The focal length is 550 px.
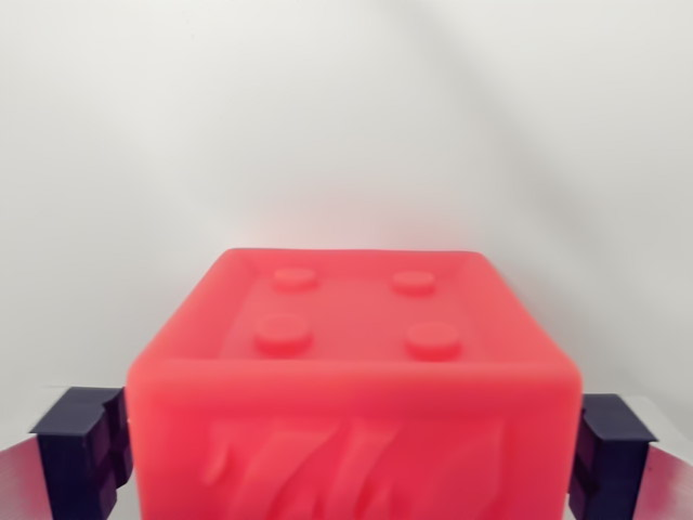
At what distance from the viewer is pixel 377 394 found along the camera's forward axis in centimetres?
6.7

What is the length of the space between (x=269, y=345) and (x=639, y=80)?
81 millimetres

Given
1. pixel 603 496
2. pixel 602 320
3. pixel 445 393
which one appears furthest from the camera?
pixel 602 320

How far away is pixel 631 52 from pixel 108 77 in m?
0.094

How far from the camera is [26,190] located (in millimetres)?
105

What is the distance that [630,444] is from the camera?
8.8cm

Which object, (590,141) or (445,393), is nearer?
(445,393)

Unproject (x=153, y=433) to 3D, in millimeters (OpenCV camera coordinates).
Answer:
(-25, 21, 67)

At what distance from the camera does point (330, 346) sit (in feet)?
0.248

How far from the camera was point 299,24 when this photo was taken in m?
0.097

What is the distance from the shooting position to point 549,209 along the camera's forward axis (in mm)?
107

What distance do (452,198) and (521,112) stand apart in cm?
2.0

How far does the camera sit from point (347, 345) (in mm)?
76

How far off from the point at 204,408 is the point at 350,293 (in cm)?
3.4

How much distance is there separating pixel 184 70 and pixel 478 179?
0.057 meters

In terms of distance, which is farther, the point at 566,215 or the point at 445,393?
the point at 566,215

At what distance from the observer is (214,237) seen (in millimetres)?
108

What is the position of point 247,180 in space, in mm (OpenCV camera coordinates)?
(-21, -16, 105)

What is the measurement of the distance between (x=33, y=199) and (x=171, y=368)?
0.060 meters

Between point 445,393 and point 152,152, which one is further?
point 152,152

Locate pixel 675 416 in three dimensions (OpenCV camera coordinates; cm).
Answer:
(6.9, 3.4, 12.0)

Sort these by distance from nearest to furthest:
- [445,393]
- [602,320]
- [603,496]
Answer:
1. [445,393]
2. [603,496]
3. [602,320]

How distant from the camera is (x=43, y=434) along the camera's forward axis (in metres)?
0.083
